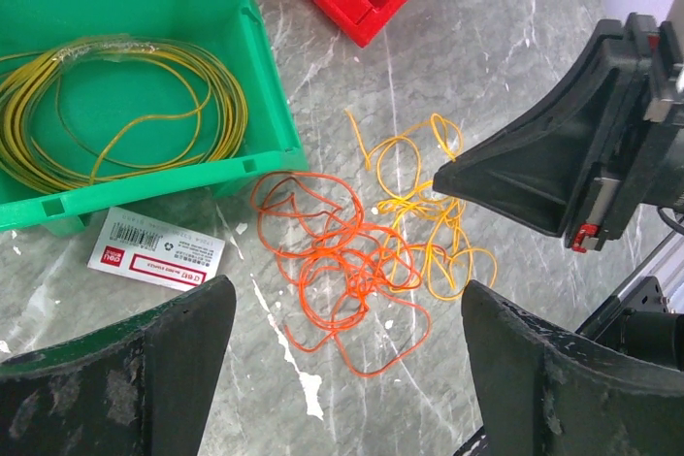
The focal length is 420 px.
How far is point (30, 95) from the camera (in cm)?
22.6
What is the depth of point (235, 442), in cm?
27.7
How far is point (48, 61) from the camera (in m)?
0.230
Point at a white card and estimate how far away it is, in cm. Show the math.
Position in the image: (148, 251)
Opposite edges: (148, 281), (166, 223)
Apparent span = √((166 - 148)² + (281 - 223)²) = 61 px
True span ≈ 3.6 cm
Depth = focal length · true span / apparent span = 420 · 3.6 / 61 = 24.8 cm
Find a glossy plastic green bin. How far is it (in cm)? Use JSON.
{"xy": [109, 94], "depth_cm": 25.8}
